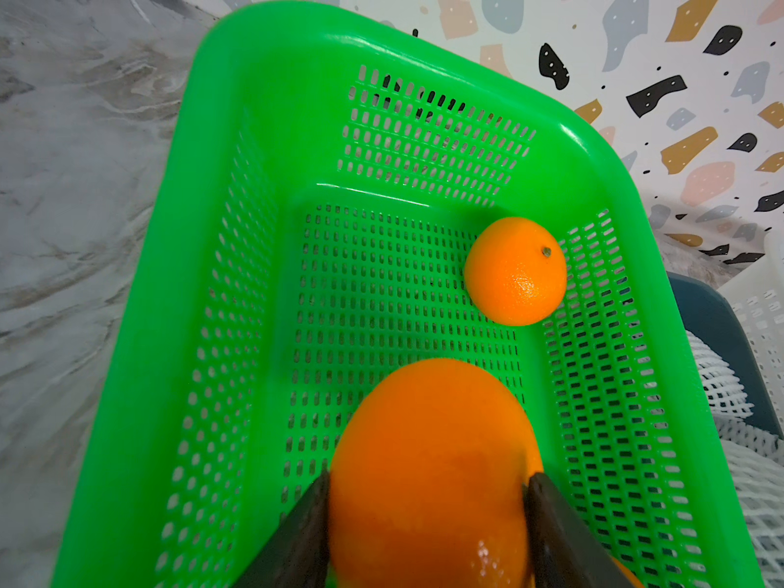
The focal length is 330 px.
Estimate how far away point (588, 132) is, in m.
0.227
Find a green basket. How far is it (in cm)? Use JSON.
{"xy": [355, 148], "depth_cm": 22.0}
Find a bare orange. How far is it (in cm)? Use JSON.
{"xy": [515, 266], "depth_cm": 21.7}
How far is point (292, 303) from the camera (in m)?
0.204
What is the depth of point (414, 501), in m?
0.075
